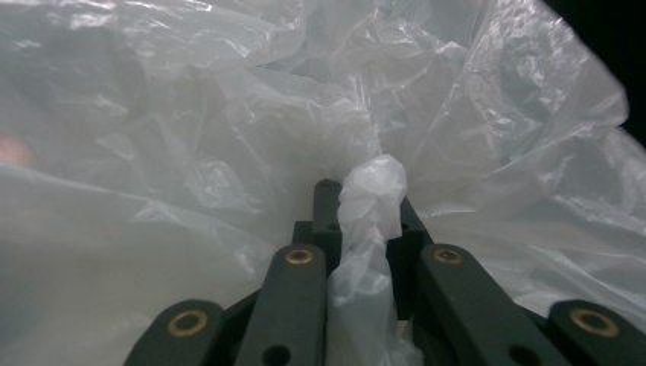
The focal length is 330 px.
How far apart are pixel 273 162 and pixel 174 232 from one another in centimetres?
5.2

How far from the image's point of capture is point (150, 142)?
0.501 feet

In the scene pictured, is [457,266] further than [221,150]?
No

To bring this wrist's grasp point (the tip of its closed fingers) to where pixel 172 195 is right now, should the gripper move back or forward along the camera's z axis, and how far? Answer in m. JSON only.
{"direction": "forward", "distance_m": 0.029}

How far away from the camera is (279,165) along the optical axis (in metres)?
0.153

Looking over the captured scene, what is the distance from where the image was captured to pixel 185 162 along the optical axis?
0.493 feet

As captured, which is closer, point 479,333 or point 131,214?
point 479,333

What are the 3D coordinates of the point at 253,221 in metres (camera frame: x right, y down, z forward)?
(-0.030, 0.017, 0.143)

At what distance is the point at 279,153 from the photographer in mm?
154

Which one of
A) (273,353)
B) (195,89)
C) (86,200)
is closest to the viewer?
(273,353)

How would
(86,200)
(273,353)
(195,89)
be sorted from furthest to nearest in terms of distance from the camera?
(195,89) → (86,200) → (273,353)

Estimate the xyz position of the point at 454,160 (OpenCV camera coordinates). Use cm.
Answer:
(6.8, -1.2, 17.1)

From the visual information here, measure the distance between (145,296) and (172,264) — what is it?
16mm

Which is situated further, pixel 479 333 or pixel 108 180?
pixel 108 180

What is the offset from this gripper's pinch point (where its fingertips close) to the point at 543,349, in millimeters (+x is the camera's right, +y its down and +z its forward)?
(22, 17, -66)

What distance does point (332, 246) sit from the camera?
0.270 ft

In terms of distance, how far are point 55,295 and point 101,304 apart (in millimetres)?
16

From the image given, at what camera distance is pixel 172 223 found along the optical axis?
0.127 meters

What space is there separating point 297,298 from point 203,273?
81 mm

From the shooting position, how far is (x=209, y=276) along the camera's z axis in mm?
128

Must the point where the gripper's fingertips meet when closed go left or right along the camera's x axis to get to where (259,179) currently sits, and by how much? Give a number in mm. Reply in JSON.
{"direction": "left", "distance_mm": 38}

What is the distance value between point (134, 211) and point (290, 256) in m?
0.087

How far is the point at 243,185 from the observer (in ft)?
0.490

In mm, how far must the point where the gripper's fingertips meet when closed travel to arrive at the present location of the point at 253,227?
50

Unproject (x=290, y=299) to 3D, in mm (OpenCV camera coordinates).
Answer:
(-6, 21, 60)

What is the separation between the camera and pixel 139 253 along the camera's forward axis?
12.8 cm

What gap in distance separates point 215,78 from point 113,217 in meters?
0.080
